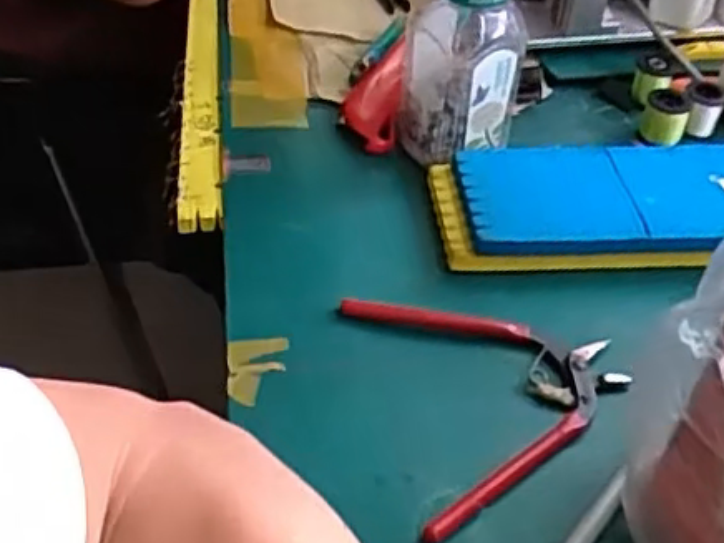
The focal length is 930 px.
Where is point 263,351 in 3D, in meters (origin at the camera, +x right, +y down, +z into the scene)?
(-0.050, 0.039, 0.469)

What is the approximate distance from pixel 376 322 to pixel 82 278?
1.443ft

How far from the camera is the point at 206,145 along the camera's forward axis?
0.569 m

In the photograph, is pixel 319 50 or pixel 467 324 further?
pixel 319 50

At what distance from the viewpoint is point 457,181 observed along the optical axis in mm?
559

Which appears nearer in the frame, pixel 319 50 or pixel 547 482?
pixel 547 482

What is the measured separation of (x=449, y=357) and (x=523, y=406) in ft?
0.144

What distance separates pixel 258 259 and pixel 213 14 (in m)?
0.279

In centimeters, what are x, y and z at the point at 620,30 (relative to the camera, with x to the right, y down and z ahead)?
(18.5, -17.3, 66.8)

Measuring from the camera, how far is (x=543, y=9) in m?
0.699

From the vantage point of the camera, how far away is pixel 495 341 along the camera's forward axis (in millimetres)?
486

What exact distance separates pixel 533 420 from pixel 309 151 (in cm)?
21.8

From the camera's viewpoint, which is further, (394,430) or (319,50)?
(319,50)

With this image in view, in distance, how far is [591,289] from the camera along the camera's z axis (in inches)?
20.34

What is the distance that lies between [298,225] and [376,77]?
0.140m

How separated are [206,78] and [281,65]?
54 mm

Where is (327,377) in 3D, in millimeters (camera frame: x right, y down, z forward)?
(-17, 52, 471)

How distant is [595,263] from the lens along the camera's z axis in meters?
0.521

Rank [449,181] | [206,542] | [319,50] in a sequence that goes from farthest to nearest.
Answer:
1. [319,50]
2. [449,181]
3. [206,542]

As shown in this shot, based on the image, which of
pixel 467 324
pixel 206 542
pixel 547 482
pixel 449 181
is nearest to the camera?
pixel 206 542

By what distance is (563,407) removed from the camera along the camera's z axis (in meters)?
0.461

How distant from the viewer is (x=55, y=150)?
2.310ft

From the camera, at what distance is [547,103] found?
637 millimetres
